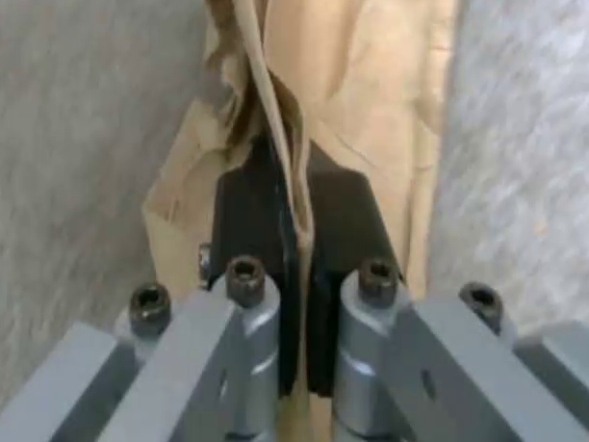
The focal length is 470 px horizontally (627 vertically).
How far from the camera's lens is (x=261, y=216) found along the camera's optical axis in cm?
11.0

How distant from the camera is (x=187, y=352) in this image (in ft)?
0.238

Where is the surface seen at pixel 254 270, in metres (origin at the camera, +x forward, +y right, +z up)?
(0.093, -0.008, -0.007)

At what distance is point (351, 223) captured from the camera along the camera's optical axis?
0.109m

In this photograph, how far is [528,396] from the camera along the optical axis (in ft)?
0.222

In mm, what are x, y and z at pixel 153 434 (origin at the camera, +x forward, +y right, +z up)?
(61, -18, -21)

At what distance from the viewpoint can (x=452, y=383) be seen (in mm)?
74

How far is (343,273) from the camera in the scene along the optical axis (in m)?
0.099

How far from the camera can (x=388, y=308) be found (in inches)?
3.70

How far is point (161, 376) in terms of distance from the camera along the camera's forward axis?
0.068 m

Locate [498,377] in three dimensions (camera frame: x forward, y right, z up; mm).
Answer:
(70, 28, -16)

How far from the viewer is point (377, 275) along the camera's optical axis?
9.4 cm
